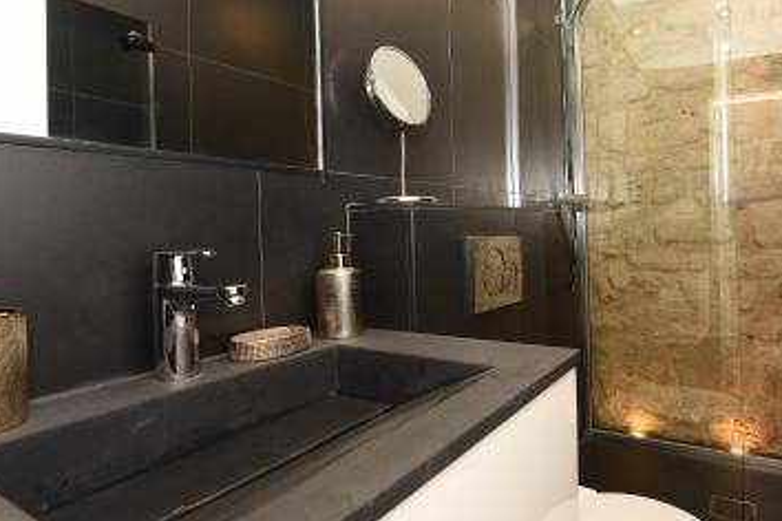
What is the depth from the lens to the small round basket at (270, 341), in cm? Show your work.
Edge pixels: (227, 351), (312, 337)
Real size across the line of sight ≈ 13.9 cm
Apparent size = √((312 - 227)² + (351 - 337)²) = 86 px
Focal length ≈ 520 px
Distance = focal length · real size / apparent size = 520 · 13.9 / 86 = 84.0 cm
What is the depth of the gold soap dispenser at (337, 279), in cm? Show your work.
Edge pixels: (336, 230), (337, 340)
Real size across the line of sight ≈ 20.5 cm
Apparent size = √((337 - 336)² + (340 - 230)²) = 110 px
Distance = focal length · real size / apparent size = 520 · 20.5 / 110 = 96.9 cm
